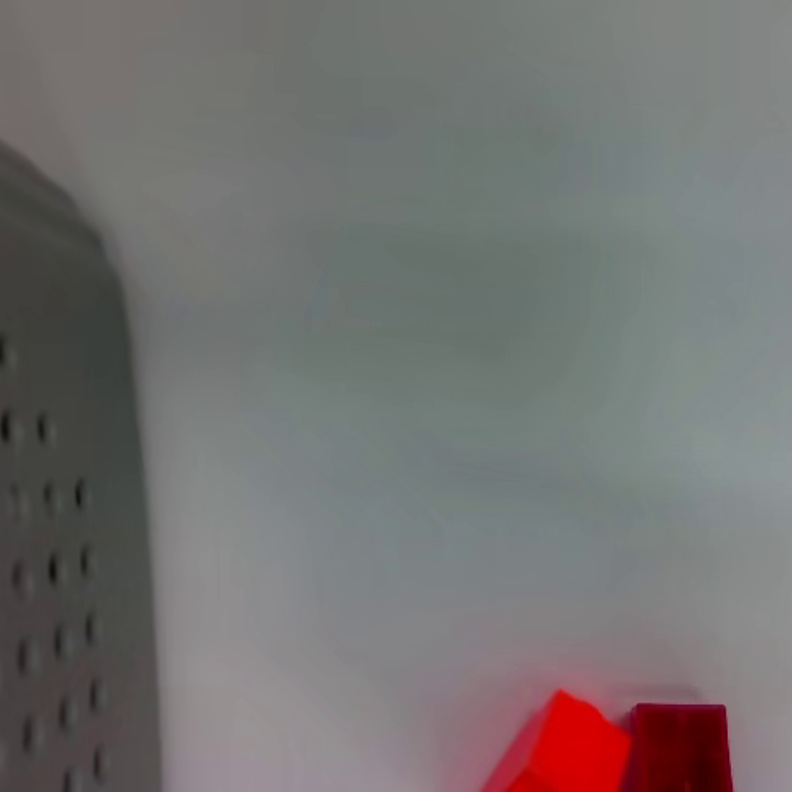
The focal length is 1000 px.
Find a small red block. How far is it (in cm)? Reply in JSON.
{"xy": [570, 749], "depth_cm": 17.5}
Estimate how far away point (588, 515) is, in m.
0.190
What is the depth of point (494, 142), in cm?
19.3
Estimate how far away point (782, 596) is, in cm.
18.8
